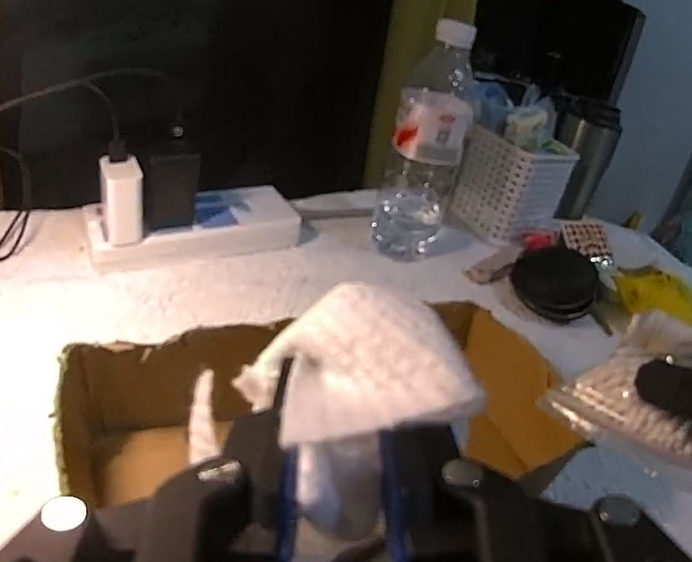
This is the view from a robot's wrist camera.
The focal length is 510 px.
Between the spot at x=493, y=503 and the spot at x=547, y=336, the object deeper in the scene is the spot at x=547, y=336.
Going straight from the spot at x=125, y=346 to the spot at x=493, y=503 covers 21.3 cm.
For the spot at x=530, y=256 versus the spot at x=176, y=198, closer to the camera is the spot at x=176, y=198.
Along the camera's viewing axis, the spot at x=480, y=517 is 7.1 cm out.
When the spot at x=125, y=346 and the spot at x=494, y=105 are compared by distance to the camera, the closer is the spot at x=125, y=346.
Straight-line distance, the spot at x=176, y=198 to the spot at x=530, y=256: 32.5 cm.
